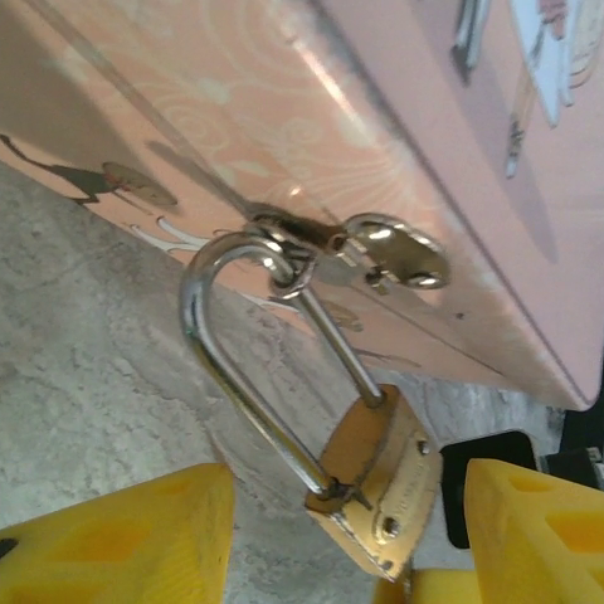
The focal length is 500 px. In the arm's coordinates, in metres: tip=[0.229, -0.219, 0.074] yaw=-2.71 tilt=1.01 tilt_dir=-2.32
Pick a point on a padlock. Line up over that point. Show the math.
Padlock: at (374, 481)
Where the gripper would land: (151, 423)
Gap right in the picture ≈ 0.005 m
Gap up in the picture ≈ 0.000 m
Picture right, in the arm's axes = (cos(yaw), sin(yaw)) = (cos(-2.71), sin(-2.71)) = (-0.908, -0.418)
Picture up, in the arm's axes = (-sin(yaw), cos(yaw)) = (0.418, -0.908)
Move = gap right · picture right + gap up · picture up = 0.005 · (-0.908, -0.418) + 0.000 · (0.418, -0.908) = (-0.005, -0.002) m
New position = tip + move = (0.229, -0.219) + (-0.005, -0.002) = (0.224, -0.221) m
Distance to move = √((-0.005)² + (-0.002)²) = 0.005 m
Lined up before moving (within 0.02 m)? 0.005 < 0.02, so yes
